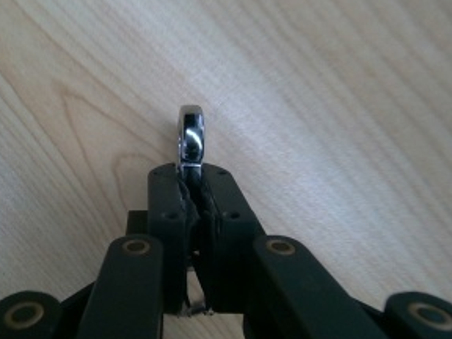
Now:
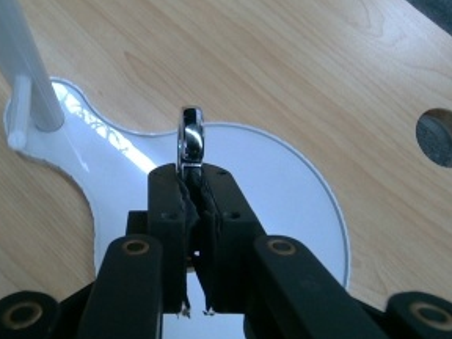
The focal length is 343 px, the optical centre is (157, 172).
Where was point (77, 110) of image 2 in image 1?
out of view
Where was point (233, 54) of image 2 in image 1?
out of view
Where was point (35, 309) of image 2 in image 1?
on the gripper
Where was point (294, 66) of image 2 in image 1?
out of view
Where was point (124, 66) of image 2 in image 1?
out of view
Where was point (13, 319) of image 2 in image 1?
on the gripper
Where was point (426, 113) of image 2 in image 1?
out of view
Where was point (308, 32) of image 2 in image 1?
out of view
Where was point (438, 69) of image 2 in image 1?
out of view
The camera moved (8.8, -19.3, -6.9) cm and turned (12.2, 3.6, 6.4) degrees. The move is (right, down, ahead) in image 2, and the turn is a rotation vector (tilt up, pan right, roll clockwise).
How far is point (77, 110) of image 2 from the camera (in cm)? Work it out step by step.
Match in image 1: out of view, so can't triangulate
Depth ≈ 23.2 cm
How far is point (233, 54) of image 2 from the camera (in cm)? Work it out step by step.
Match in image 1: out of view, so can't triangulate
Depth ≈ 26.8 cm
